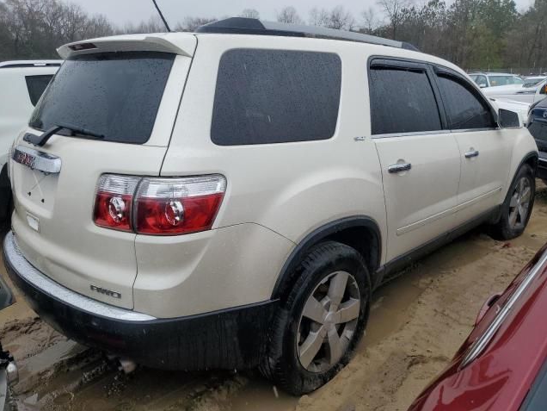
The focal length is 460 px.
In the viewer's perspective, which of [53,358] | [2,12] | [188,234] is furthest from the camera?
[2,12]

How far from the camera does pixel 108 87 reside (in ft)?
7.14

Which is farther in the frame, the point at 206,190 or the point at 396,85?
the point at 396,85

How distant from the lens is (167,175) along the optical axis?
1.79 m

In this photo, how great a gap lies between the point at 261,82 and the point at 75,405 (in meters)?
1.93

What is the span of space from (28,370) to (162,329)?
1.41m

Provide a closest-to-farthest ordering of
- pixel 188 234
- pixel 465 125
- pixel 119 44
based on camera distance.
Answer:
pixel 188 234
pixel 119 44
pixel 465 125

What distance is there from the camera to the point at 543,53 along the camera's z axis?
54170mm

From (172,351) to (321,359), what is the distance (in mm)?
949

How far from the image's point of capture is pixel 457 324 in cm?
317

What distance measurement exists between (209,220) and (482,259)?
3.29 metres

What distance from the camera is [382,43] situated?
3.08 m

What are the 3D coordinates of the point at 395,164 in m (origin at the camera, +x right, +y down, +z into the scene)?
(0.73, -0.25, 2.74)

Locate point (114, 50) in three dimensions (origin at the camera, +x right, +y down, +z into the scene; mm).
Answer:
(-780, -761, 2247)

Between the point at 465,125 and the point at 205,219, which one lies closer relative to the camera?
the point at 205,219

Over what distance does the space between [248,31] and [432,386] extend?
1770 mm

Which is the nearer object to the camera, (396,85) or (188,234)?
(188,234)

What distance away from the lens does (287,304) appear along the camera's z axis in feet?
7.20

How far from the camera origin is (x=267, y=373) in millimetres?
2292

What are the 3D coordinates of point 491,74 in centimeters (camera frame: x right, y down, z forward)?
(667, -400, 1400)

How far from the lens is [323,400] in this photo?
96.2 inches

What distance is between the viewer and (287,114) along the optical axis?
7.35ft

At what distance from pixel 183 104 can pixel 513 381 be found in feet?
4.90
